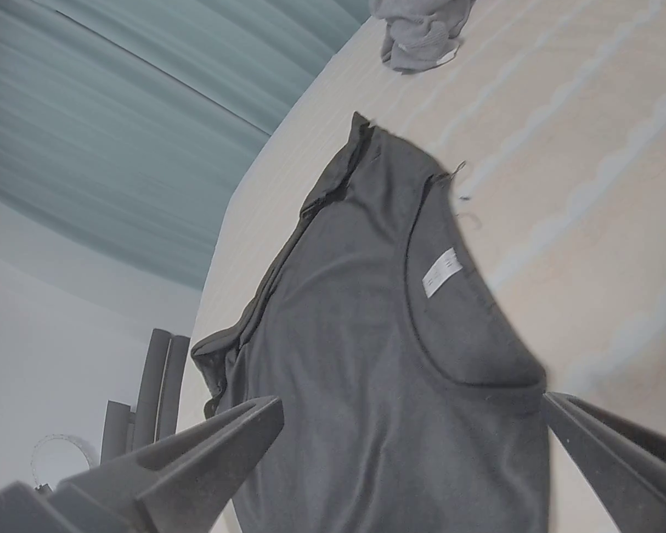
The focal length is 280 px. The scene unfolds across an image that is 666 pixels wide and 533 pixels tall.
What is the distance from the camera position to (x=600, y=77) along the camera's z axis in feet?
0.386

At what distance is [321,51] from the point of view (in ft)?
4.143

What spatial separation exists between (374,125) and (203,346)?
43.9 cm

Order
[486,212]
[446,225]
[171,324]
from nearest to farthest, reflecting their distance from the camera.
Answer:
[486,212] → [446,225] → [171,324]

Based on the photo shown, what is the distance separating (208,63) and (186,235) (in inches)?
49.09

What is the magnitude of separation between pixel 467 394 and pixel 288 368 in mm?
223

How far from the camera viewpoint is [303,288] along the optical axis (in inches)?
13.82

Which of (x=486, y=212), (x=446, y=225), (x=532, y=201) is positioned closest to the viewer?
(x=532, y=201)

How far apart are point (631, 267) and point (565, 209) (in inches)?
2.06

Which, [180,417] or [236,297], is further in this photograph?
[180,417]

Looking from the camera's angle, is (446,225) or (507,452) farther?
(446,225)

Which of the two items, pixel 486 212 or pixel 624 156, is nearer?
pixel 624 156

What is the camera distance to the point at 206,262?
7.774ft

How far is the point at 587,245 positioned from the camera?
110 mm

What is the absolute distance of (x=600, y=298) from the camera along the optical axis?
9.7 cm

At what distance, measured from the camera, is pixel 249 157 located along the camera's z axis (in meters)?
1.706

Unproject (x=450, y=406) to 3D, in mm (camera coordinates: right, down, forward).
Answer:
(64, 82, 144)

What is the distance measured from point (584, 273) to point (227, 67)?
5.653ft

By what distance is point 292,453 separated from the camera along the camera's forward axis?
0.254 metres

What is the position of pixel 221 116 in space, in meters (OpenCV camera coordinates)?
(-0.662, -0.823, 1.494)

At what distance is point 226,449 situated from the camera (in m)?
0.068

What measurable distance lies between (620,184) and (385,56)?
47.4 centimetres

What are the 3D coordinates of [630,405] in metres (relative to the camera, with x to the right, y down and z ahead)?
(0.122, 0.063, 0.070)
